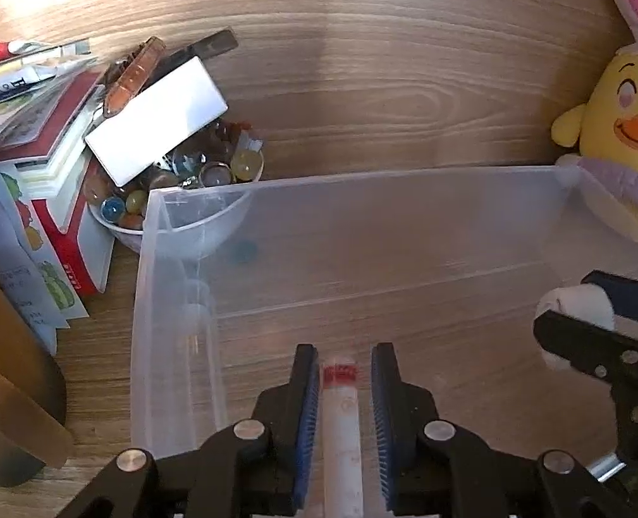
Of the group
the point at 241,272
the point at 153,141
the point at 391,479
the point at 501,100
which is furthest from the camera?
the point at 501,100

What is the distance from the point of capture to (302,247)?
0.202 metres

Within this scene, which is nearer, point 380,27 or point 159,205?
point 159,205

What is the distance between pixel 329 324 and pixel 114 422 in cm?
12.7

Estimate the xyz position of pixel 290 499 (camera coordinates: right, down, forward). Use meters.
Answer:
(-0.006, 0.046, 0.064)

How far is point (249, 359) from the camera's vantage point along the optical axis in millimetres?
192

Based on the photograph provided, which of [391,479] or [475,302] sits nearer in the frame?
[391,479]

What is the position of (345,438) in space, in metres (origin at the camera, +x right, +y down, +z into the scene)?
(0.007, 0.051, 0.102)

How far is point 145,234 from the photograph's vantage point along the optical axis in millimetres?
141

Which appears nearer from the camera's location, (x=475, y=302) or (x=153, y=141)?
(x=153, y=141)

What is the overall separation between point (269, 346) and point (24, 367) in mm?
125

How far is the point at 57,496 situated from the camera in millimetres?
128

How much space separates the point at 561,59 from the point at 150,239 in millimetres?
356

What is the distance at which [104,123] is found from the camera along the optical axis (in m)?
0.164

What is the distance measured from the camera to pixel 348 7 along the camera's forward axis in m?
0.219

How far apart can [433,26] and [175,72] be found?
0.186 meters

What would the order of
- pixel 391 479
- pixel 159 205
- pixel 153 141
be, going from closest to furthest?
pixel 391 479 < pixel 159 205 < pixel 153 141

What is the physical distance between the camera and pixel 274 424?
84 mm

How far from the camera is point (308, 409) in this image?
90 mm

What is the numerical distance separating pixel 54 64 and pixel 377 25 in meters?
0.205

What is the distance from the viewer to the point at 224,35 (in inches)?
7.27

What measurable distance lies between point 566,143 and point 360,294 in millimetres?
261

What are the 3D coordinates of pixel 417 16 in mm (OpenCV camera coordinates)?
(67, -172, 230)
